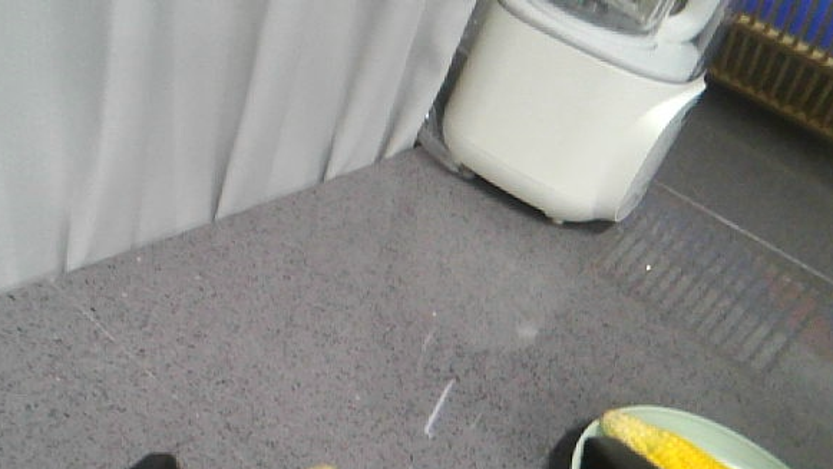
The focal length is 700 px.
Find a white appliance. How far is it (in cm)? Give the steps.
Position in the image: (574, 93)
Endpoints: (476, 38), (678, 127)
Span in pixels = sqrt((678 - 476)^2 + (127 - 38)^2) = 221 px
Actual span ≈ 19.7 cm
Distance = focal length * actual span / span in pixels = 700 * 19.7 / 221 = 62.4 cm
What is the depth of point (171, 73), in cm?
43.7
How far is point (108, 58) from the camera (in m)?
0.369
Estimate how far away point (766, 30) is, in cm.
102.6
